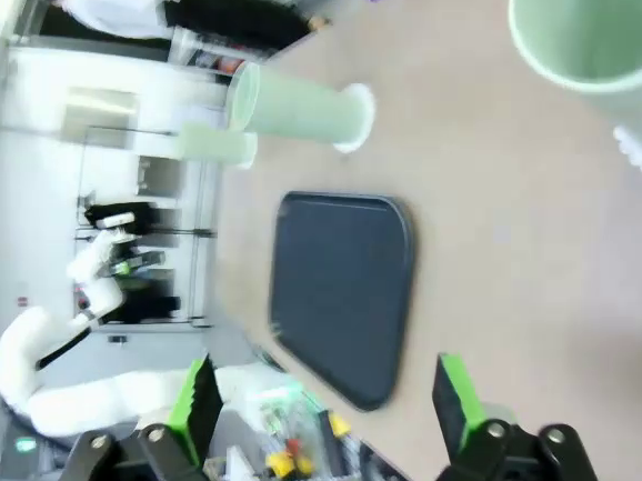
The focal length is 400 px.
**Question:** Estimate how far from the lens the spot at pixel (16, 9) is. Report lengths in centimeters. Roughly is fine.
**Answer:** 290

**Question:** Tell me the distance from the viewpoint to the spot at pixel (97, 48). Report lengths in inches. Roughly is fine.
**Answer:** 138

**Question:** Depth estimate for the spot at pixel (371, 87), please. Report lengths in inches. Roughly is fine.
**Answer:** 19

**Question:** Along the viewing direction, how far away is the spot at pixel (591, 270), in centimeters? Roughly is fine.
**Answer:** 25

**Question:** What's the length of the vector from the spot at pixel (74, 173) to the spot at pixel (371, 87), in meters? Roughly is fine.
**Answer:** 3.95

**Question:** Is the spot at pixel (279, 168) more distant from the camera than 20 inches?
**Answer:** Yes

